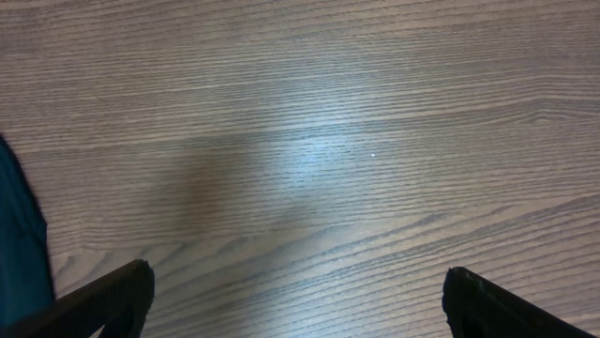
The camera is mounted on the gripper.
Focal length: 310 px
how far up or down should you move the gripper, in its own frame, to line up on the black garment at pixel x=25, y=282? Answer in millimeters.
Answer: down: 120 mm
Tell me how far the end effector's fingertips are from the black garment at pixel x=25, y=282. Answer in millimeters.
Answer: around 280 mm
